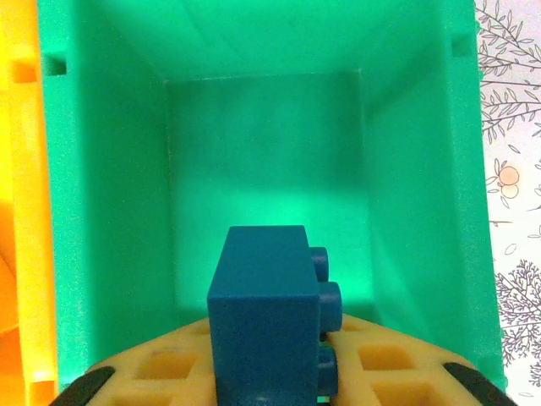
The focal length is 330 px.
[request] Is the orange bin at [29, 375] further left than the gripper is? True or false?
[reply] True
[request] Figure out if the end effector must move up or down in its own image frame to point at the blue lego at [271, 299]. Use a full sentence.
[reply] From the wrist cam's viewpoint, getting the tool on the blue lego at [271, 299] means going up.
[request] Teleop check: in the wrist view, should I jog up or down to line up with the orange bin, and how far? In centimeters, please. Use a full sentence.
[reply] For the arm to point straight at the orange bin, its up/down shift in the gripper's own frame is 0.9 cm down.
